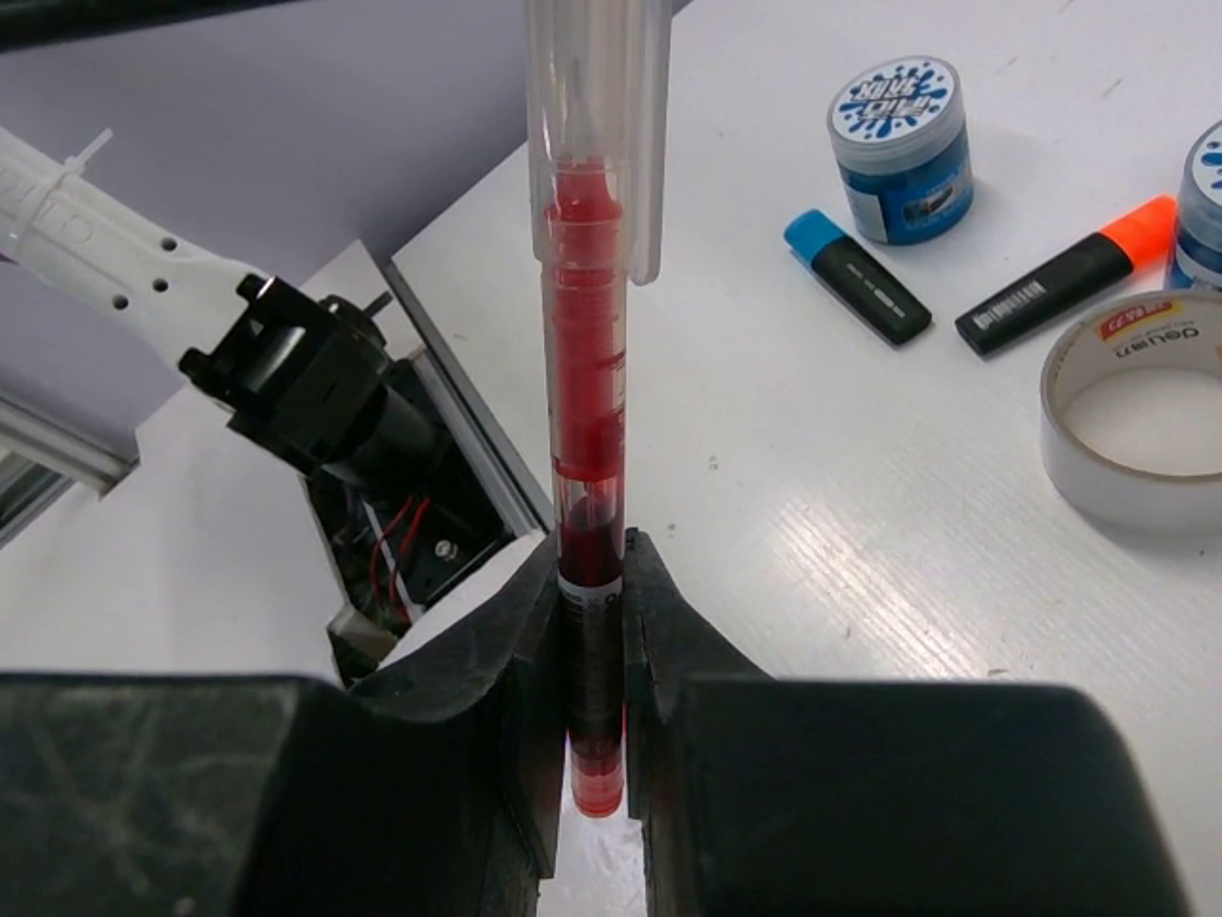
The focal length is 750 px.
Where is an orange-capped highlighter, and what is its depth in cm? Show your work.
Location: (1135, 243)
Edge pixels: (1060, 254), (1085, 299)
Size in pixels = √((1085 - 1060)² + (299 - 254)²) = 51 px
Actual size ≈ 2.4 cm
Distance = focal length × actual size / size in pixels = 750 × 2.4 / 51 = 35.3 cm
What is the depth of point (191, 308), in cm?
35.6
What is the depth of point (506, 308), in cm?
53.6
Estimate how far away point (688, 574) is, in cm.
36.5
